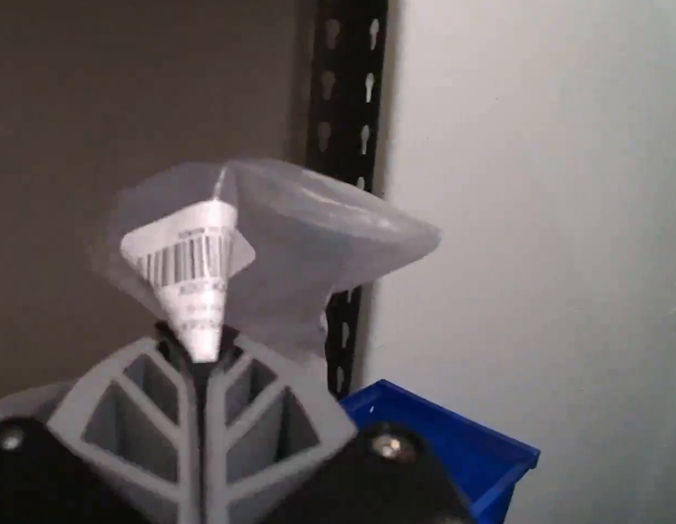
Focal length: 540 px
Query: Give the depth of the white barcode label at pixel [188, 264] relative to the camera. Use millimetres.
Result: 114
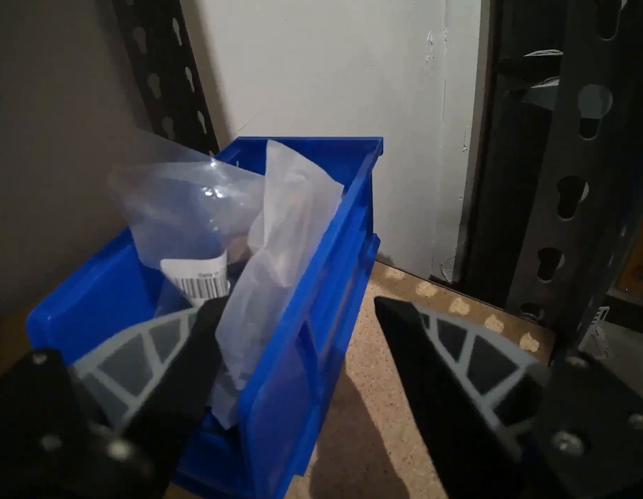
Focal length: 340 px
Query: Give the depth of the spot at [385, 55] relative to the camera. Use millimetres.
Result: 537
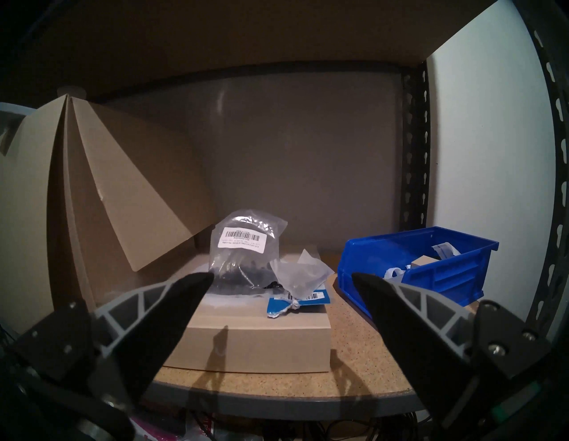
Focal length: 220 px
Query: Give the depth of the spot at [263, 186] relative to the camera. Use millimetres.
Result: 436
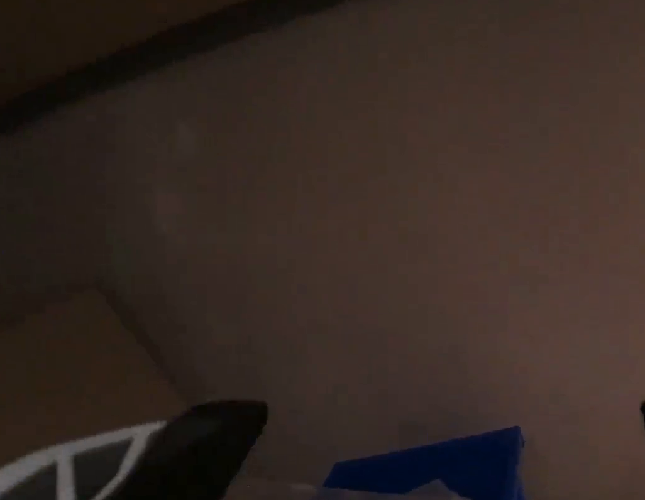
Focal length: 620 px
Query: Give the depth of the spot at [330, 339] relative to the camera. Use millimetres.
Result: 365
